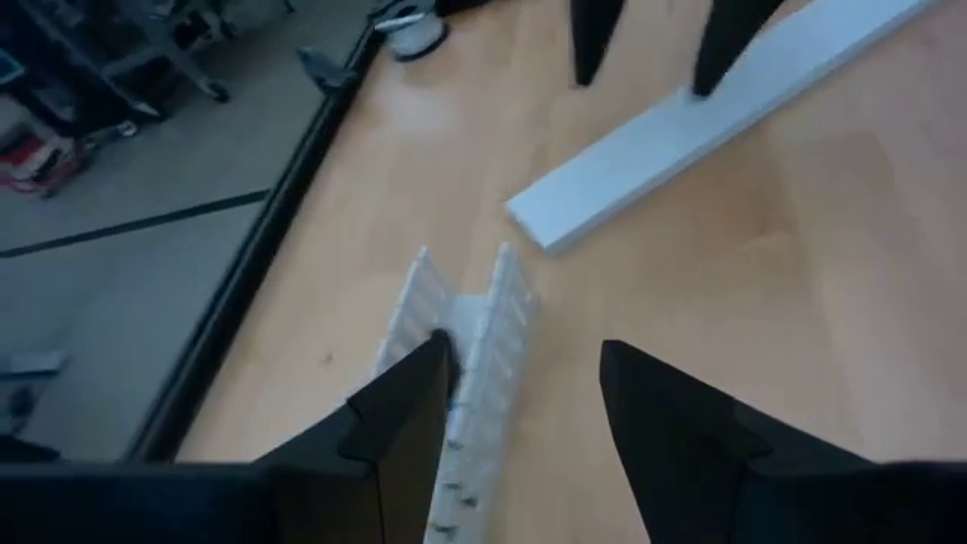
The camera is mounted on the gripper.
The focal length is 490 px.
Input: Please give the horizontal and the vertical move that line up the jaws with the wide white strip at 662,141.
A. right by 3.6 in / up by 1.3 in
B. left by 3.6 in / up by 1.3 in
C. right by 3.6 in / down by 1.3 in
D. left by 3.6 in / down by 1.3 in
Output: A. right by 3.6 in / up by 1.3 in
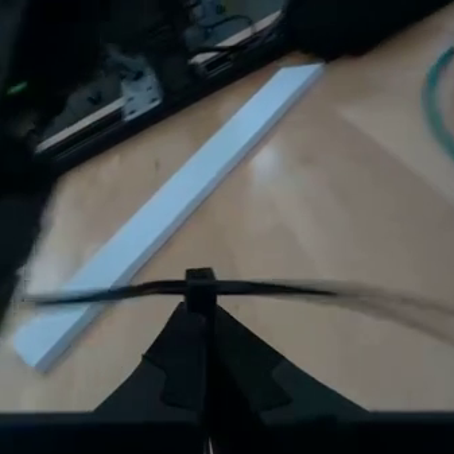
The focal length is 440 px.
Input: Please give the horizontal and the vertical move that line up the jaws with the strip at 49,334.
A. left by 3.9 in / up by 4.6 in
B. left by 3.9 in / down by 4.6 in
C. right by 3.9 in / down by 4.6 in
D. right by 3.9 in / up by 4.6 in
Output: B. left by 3.9 in / down by 4.6 in
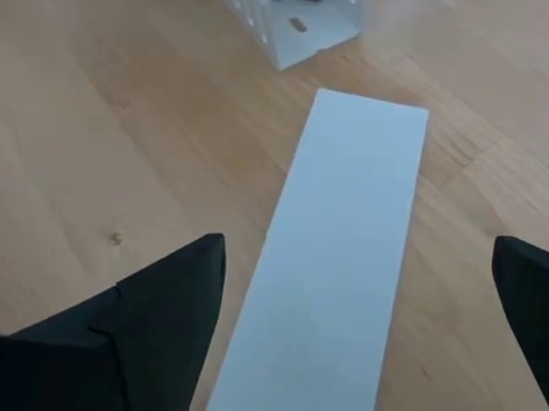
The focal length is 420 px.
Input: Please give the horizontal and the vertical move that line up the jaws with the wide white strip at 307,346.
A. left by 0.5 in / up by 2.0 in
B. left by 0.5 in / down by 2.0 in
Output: B. left by 0.5 in / down by 2.0 in
